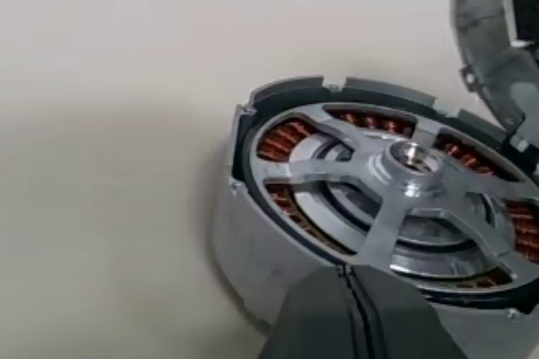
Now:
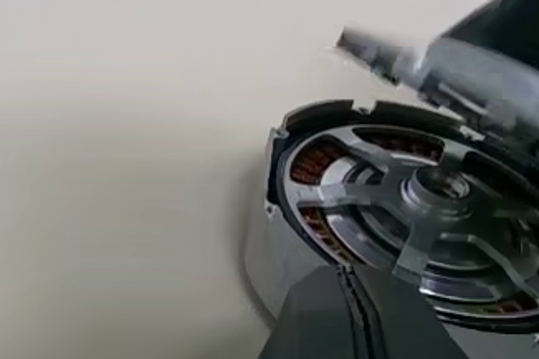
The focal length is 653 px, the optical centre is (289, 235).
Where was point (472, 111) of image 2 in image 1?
moved
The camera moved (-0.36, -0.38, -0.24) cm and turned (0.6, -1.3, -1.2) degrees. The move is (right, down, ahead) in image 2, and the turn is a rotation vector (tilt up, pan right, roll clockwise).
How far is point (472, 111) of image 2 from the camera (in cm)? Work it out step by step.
Match in image 1: it moved, so can't triangulate
Depth: about 12.4 cm
